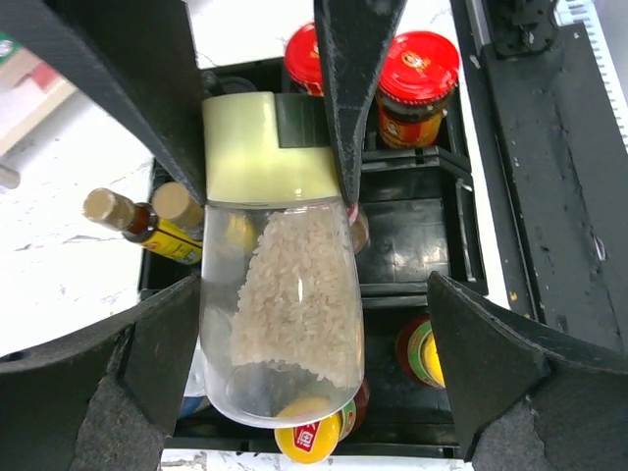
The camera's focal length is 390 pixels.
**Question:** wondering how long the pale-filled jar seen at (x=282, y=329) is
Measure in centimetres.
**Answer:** Roughly 10.7 cm.

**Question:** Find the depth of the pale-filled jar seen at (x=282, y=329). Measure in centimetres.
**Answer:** Roughly 12.3 cm.

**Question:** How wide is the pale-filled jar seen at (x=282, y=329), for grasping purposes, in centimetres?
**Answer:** Roughly 5.2 cm.

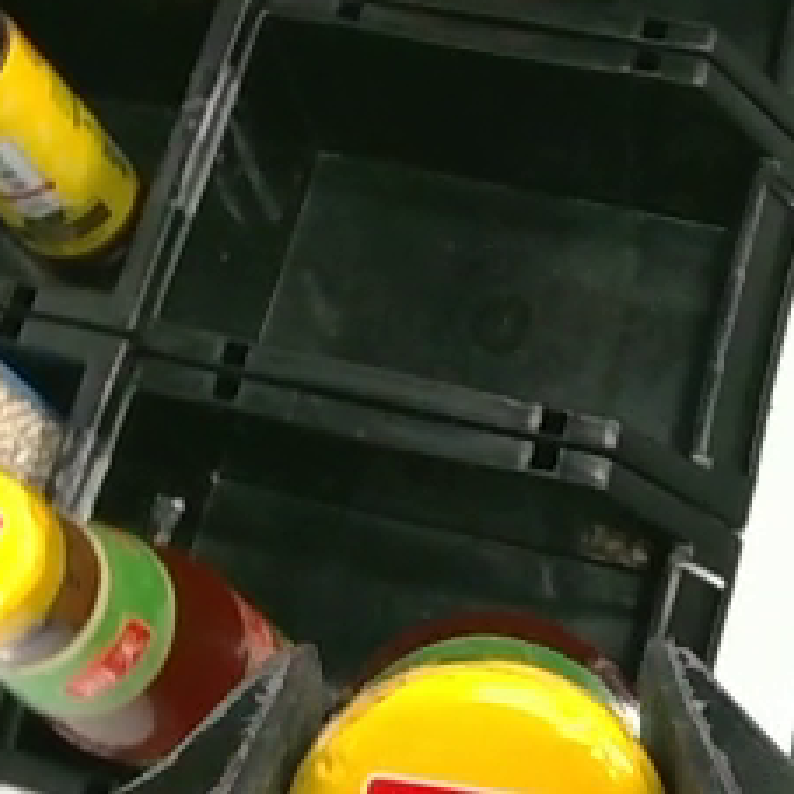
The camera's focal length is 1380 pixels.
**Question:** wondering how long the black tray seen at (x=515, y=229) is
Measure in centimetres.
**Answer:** Roughly 17.6 cm.

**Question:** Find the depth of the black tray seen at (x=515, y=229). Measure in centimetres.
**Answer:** Roughly 46.2 cm.

